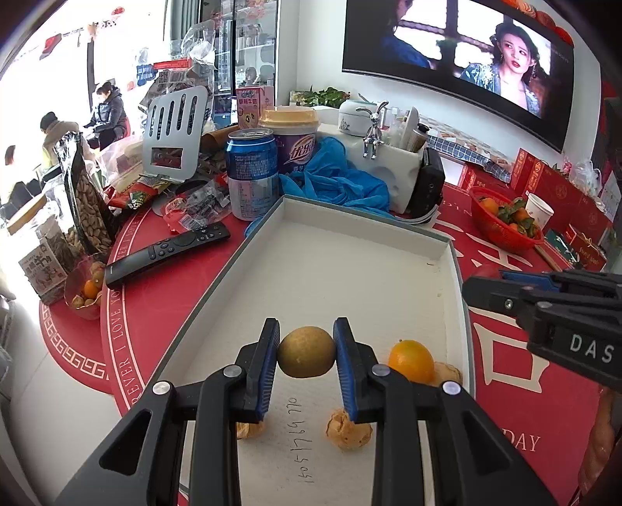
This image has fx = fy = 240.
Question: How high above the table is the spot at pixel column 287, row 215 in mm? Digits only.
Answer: 16

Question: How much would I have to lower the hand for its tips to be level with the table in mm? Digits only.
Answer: 58

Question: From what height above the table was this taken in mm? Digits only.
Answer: 175

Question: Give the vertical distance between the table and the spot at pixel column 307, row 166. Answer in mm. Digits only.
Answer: 56

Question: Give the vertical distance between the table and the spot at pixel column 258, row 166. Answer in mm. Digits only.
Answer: 76

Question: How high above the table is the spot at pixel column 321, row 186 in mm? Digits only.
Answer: 36

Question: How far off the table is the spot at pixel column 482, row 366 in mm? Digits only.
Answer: 0

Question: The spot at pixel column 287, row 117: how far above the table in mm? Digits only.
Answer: 124

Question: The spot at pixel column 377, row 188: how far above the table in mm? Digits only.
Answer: 43

